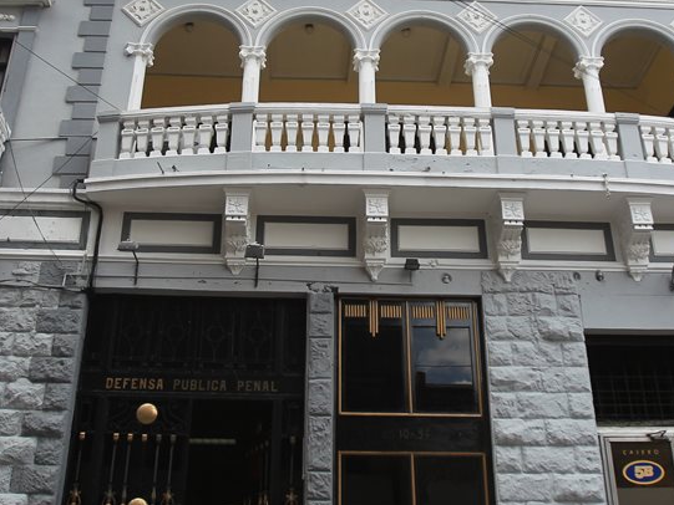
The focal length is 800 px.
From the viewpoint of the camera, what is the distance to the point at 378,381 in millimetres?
10651

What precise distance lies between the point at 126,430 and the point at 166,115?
435 cm

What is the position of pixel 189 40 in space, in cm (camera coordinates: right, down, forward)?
(-261, -377, 1391)

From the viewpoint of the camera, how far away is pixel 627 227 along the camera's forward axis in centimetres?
1108

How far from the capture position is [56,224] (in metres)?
11.1

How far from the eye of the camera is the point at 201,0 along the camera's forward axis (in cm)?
1278

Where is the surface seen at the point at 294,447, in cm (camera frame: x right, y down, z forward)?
(-53, 243, 1040)

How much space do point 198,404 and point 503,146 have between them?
543cm

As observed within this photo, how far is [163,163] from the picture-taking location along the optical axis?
36.0 ft

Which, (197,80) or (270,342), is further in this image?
(197,80)

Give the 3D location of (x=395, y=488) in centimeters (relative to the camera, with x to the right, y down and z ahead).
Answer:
(72, 288, 1022)

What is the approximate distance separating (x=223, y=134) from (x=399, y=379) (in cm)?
413

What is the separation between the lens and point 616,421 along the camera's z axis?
11047 mm

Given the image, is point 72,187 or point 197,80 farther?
point 197,80

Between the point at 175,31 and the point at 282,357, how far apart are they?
6.32m

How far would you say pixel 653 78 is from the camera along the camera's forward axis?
14.7 m

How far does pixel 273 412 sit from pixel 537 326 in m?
3.66

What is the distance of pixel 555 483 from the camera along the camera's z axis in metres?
10.1

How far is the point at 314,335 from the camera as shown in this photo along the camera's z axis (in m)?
10.7

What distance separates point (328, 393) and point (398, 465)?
123 cm
